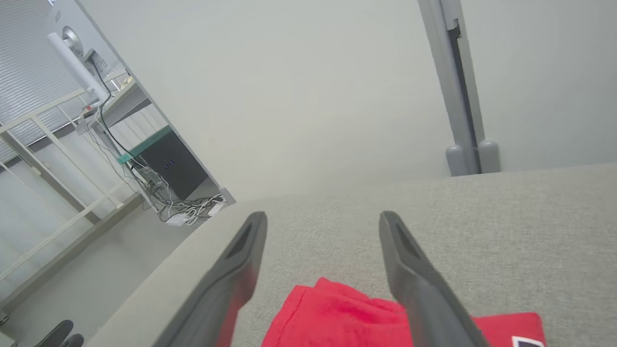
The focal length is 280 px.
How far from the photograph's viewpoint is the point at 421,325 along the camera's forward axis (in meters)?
0.064

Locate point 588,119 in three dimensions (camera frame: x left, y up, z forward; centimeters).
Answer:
(-52.2, 10.3, 49.7)

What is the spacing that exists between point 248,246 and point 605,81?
26.23 inches

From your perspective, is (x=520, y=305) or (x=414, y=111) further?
(x=414, y=111)

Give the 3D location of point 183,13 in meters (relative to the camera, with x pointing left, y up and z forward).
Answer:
(0.343, 0.440, 0.804)

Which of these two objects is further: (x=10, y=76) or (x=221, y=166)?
(x=10, y=76)

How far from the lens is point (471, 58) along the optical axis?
547 mm

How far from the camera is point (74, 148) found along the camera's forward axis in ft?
7.307

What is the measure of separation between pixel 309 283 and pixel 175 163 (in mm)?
1832

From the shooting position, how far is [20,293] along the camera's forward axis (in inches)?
79.90

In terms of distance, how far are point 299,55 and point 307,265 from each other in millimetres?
553

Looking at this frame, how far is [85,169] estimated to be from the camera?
2.278m

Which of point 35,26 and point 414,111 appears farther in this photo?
point 35,26

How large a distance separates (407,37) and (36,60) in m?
2.683

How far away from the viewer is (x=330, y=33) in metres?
0.649

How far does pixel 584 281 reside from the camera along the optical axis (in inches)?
7.38

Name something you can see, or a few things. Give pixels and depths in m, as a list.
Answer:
- garment [341,336]: 0.203 m

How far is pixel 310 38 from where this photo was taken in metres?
0.679
